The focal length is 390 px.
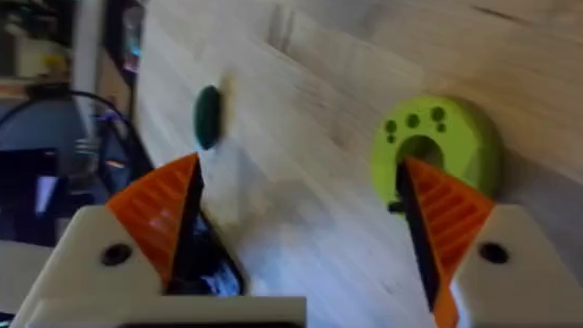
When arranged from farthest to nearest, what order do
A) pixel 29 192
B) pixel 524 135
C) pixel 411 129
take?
1. pixel 29 192
2. pixel 411 129
3. pixel 524 135

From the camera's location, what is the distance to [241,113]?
502mm

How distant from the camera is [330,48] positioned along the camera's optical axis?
353 millimetres

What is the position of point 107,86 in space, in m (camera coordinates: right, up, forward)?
(-0.845, 0.356, 1.788)

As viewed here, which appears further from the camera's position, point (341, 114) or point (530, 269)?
point (341, 114)

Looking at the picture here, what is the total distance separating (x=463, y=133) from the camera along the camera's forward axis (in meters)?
0.23

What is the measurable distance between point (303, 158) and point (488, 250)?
0.24 m

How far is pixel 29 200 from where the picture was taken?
192.3 centimetres

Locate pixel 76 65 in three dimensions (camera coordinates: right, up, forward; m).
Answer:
(-1.495, 0.687, 2.704)

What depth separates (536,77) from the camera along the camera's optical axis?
212 mm

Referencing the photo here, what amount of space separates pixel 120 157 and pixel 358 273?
0.80m

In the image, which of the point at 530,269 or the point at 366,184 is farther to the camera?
the point at 366,184

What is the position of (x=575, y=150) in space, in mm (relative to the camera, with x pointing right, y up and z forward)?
(147, 7, 199)

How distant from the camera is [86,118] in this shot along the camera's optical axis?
242.2 centimetres

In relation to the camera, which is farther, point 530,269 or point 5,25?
point 5,25

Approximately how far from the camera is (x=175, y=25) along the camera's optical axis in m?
0.71

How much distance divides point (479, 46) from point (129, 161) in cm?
85.0

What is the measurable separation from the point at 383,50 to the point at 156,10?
65.9 cm

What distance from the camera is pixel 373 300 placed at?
32.7cm

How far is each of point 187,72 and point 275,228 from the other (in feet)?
1.16

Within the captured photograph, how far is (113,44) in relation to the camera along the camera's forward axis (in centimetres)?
185.1

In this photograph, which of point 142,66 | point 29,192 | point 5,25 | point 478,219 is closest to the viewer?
point 478,219

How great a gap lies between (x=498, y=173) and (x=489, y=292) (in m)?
0.11
